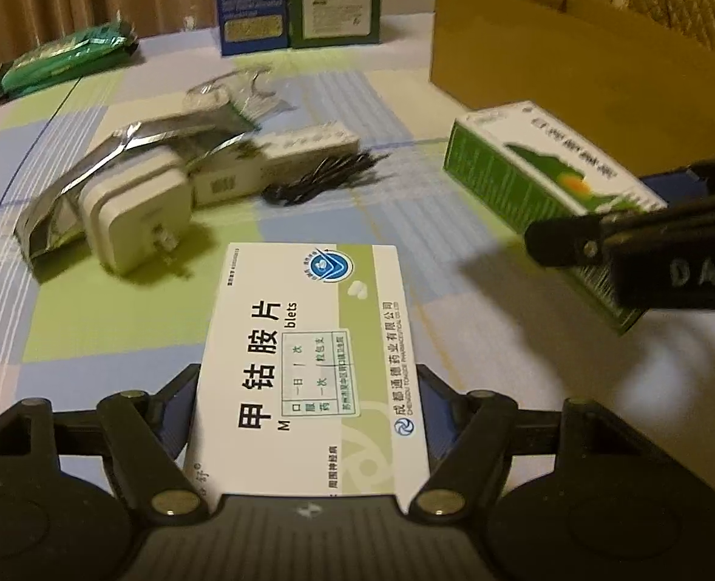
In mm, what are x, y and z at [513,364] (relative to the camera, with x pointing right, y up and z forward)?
(77, -37, 212)

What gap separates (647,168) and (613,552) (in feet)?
0.97

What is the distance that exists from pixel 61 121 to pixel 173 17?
870 mm

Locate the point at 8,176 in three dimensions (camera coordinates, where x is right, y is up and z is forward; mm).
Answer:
(-299, 95, 299)

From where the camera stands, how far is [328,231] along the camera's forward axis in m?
0.27

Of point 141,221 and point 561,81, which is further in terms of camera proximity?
point 561,81

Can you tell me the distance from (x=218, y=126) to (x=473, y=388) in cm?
20.4

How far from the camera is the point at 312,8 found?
473mm

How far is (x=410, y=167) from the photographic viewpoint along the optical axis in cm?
32.7

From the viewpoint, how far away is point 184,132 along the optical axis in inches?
9.50

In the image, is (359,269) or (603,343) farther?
(603,343)

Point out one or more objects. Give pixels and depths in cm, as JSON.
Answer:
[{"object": "white tablet box", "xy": [307, 361], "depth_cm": 14.8}]

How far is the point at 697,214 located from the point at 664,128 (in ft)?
0.62

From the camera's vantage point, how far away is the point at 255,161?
0.910 feet

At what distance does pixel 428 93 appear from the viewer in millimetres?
431

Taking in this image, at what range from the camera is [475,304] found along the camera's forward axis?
238 mm

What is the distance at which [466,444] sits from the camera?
0.08 metres

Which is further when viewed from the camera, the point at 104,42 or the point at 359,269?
the point at 104,42
